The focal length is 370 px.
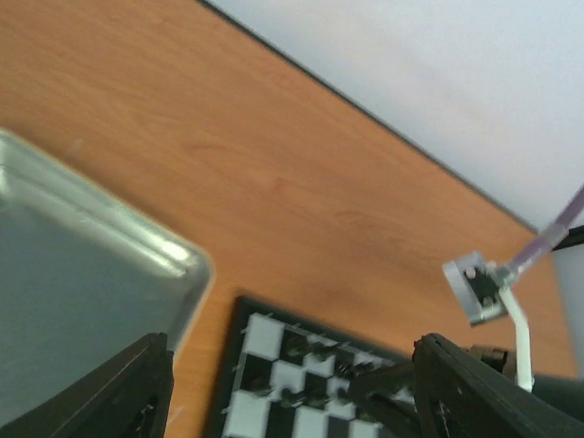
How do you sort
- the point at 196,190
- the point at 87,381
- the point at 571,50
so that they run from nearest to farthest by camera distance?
1. the point at 87,381
2. the point at 196,190
3. the point at 571,50

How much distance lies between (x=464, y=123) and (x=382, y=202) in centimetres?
23.3

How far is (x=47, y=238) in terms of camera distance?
27.2cm

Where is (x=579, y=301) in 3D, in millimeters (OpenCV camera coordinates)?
(614, 177, 788)

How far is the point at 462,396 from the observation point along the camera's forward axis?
72 mm

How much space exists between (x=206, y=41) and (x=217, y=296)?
0.999ft

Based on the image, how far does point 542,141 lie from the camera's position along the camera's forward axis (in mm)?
630

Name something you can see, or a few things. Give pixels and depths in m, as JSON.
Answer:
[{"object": "board", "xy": [273, 373], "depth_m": 0.320}]

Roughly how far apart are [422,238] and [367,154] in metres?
0.148

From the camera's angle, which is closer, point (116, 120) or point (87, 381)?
point (87, 381)

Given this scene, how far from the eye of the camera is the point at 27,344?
24.3 centimetres

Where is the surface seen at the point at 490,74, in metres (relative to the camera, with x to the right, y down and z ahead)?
(0.288, -0.209, 0.538)

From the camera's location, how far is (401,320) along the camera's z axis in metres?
0.462

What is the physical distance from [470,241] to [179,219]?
1.634 ft

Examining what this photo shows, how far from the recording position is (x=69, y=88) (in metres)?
0.325

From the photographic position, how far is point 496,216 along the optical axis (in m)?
0.718

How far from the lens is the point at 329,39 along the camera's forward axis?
52.6 cm

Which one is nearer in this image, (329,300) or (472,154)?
(329,300)
